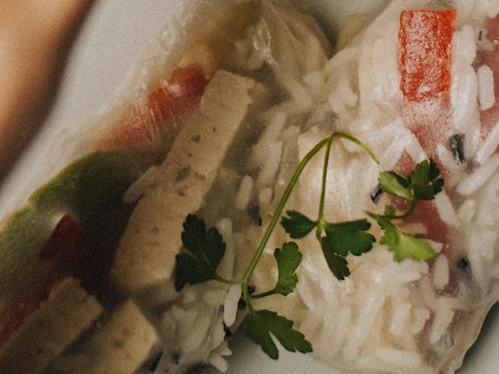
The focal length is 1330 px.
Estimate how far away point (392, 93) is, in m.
0.233
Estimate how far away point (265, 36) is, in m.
0.247
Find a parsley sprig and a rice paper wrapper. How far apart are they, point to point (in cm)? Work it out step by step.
Parsley sprig: pixel (302, 227), depth: about 22.4 cm
Rice paper wrapper: pixel (95, 298), depth: about 23.1 cm
Difference in the image plane: about 3.8 cm
Depth difference = 23.1 - 22.4 = 0.7 cm
Total distance = sqrt(difference in the image plane^2 + depth difference^2) = sqrt(3.8^2 + 0.7^2) = 3.9 cm
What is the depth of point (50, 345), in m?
0.228
